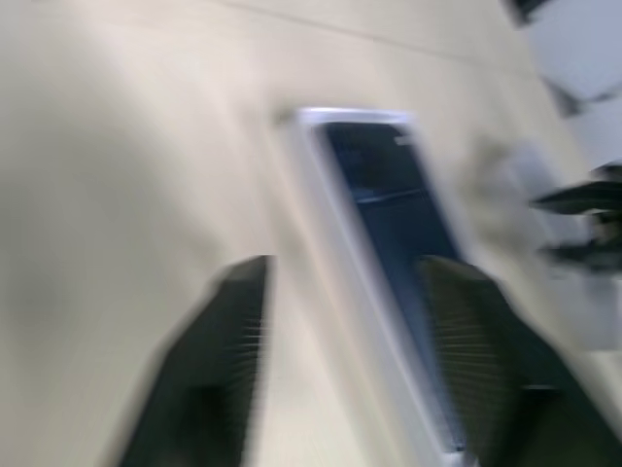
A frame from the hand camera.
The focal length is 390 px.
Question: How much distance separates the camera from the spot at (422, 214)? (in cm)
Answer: Roughly 21.6 cm

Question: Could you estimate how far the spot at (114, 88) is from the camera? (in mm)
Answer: Roughly 144 mm

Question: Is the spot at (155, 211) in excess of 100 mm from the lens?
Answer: Yes

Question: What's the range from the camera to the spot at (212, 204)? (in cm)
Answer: Roughly 15.2 cm

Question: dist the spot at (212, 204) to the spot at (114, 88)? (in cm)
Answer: Roughly 5.7 cm

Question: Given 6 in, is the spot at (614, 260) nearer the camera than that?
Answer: No

